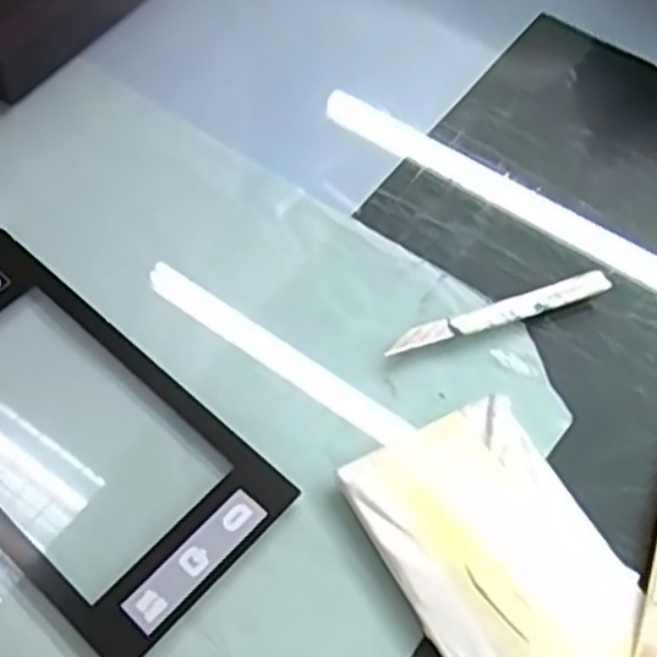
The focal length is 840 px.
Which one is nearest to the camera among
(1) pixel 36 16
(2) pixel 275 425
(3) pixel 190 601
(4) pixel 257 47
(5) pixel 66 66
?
(3) pixel 190 601

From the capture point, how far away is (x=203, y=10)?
543 mm

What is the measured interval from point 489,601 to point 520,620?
0.040ft

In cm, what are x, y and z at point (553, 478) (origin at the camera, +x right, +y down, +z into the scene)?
(9.0, 6.2, 36.0)

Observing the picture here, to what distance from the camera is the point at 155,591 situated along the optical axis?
0.313m

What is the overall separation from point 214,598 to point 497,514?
116 mm

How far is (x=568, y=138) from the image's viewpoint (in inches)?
18.83

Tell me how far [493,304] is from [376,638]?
162 mm

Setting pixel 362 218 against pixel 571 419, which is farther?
pixel 362 218

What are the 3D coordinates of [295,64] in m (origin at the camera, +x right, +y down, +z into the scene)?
(-0.026, -0.190, 0.617)

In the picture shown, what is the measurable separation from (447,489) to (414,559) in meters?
0.033

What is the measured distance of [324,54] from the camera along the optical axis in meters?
0.619

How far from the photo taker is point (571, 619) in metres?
0.322

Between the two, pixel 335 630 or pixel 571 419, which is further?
pixel 571 419

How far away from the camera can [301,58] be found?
613 millimetres

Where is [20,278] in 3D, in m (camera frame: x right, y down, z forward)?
(-0.144, -0.024, 0.376)

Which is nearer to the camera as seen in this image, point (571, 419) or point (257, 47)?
point (571, 419)

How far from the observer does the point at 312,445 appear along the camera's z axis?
35.2 centimetres

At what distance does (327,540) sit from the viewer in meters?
0.337

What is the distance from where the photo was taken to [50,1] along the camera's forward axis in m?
0.415

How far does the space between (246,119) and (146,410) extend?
324mm

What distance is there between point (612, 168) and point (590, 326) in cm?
10.8

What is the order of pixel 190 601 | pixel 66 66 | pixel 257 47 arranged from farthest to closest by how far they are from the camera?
pixel 257 47 > pixel 66 66 > pixel 190 601
